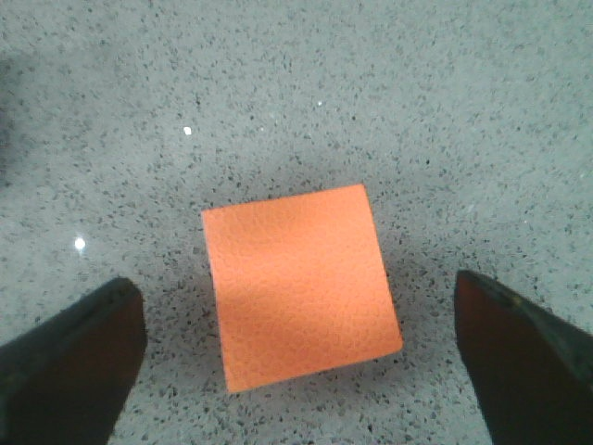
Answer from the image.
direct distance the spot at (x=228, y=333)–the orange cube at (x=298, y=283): 27 mm
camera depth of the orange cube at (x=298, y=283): 150 mm
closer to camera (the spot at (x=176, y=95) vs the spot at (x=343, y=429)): the spot at (x=343, y=429)
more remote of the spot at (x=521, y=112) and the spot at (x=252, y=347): the spot at (x=521, y=112)
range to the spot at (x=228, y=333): 142 mm
